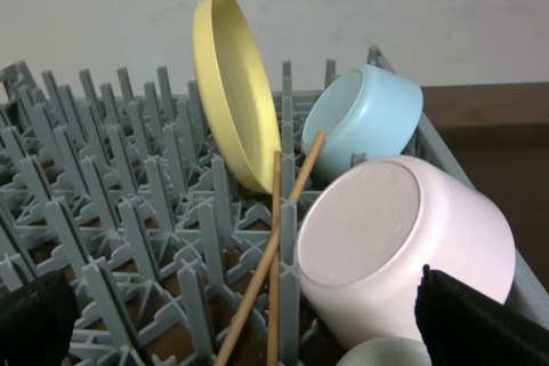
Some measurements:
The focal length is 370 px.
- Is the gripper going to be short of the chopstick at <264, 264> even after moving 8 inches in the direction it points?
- no
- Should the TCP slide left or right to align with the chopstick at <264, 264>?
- right
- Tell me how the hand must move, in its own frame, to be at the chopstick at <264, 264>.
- right 0.6 inches, down 3.9 inches, forward 4.7 inches
